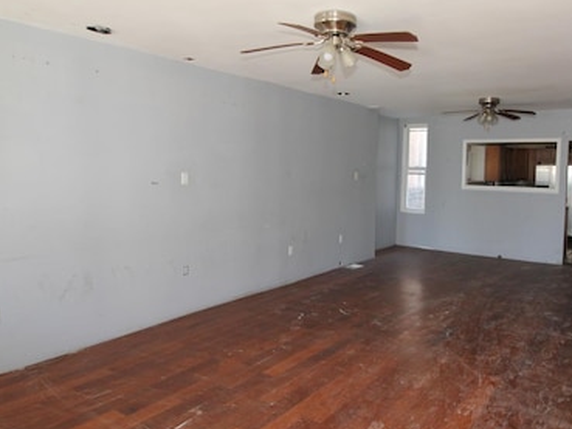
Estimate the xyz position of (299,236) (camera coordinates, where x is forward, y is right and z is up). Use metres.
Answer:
(5.74, 0.20, -0.26)

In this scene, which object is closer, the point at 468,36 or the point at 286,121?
the point at 468,36

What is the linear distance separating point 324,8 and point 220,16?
2.24ft

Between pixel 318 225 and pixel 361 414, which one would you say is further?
pixel 318 225

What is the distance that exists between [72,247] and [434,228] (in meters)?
5.81

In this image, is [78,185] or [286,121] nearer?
[78,185]

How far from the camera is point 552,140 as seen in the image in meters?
6.44

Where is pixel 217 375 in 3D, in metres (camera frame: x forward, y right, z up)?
(3.21, -0.42, -1.06)

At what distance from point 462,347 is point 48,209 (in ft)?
10.4

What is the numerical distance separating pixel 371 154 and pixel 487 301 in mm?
2887

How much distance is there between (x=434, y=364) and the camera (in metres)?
3.21

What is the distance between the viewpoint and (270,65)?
4.30 metres

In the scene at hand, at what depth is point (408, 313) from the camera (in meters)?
4.38

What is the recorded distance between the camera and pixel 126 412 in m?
2.80

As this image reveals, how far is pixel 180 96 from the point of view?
4330 mm

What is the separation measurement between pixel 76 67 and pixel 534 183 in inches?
268

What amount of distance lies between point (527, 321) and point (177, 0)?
380 centimetres

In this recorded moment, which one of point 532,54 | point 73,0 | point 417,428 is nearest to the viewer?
point 417,428

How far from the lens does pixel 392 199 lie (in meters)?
8.15

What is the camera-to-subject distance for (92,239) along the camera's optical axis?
3.82 m

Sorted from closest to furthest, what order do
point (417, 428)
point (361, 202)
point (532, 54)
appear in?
point (417, 428) < point (532, 54) < point (361, 202)

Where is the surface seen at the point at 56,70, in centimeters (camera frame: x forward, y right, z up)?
(355, -155, 100)

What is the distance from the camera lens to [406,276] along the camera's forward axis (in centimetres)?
591
